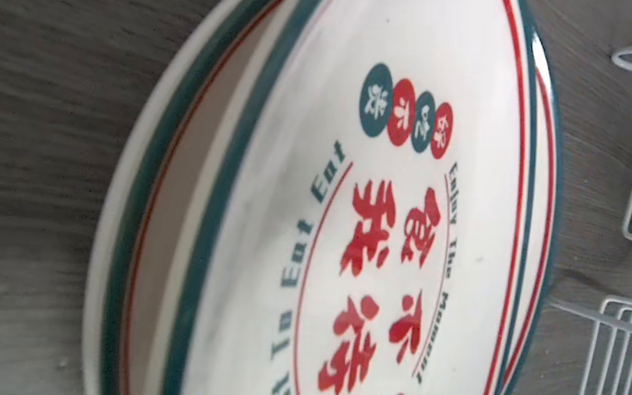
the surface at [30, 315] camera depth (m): 0.13
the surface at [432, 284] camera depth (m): 0.20
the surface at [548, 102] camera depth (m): 0.21
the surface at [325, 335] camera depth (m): 0.15
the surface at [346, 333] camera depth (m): 0.16
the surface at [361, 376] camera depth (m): 0.17
